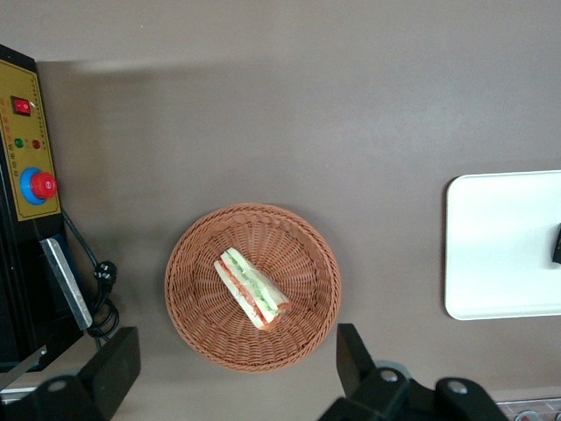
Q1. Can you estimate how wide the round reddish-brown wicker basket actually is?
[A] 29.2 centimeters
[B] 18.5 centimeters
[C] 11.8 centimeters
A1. [A] 29.2 centimeters

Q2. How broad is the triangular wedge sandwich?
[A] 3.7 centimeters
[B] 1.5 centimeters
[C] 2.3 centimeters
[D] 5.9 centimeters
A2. [D] 5.9 centimeters

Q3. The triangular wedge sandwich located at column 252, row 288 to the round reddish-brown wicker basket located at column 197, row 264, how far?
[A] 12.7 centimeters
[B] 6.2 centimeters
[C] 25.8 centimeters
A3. [A] 12.7 centimeters

